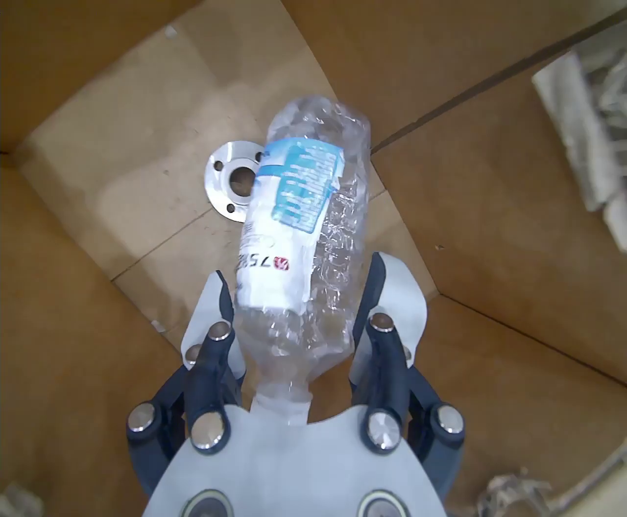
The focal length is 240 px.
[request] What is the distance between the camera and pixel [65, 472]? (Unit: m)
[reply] 0.091 m from the camera.
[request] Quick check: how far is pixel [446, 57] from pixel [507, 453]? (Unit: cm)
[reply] That's roughly 16.6 cm.
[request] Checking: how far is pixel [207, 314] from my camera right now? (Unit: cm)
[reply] Somewhere near 9.6 cm.
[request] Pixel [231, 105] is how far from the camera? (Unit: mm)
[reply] That's 167 mm.
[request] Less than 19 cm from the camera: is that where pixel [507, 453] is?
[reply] yes
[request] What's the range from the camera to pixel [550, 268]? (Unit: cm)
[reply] That's 9.3 cm.
